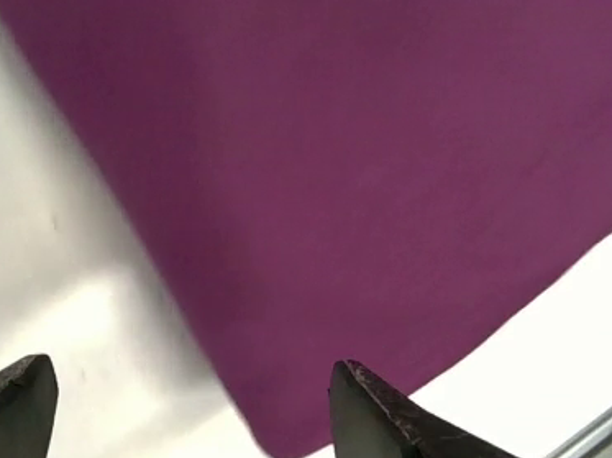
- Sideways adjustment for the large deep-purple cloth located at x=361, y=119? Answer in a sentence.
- The side-to-side move that centers the gripper on the large deep-purple cloth located at x=361, y=119 is 5.5cm right.
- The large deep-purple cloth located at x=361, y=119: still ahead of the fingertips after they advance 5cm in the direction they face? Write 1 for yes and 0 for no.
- 1
